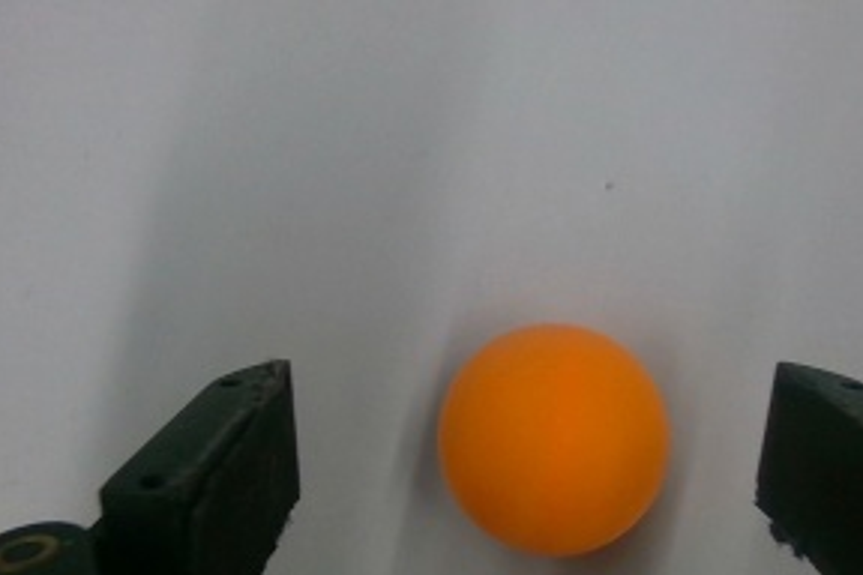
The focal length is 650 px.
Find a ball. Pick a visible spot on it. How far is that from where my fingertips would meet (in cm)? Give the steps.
Where the fingertips would meet: pixel (528, 402), depth ≈ 11.4 cm
Ball: pixel (555, 441), depth ≈ 10.8 cm
Ahead = object depth - fingertip depth = 10.8 - 11.4 = -0.6 cm
Right of the fingertips ≈ 0.4 cm
Down from the fingertips ≈ 0.6 cm
Straight-line distance = sqrt(ahead^2 + right^2 + down^2) = sqrt((-0.6)^2 + 0.4^2 + 0.6^2) = 0.9 cm
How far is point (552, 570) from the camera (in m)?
0.144
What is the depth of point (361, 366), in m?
0.153
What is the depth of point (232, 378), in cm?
9.4
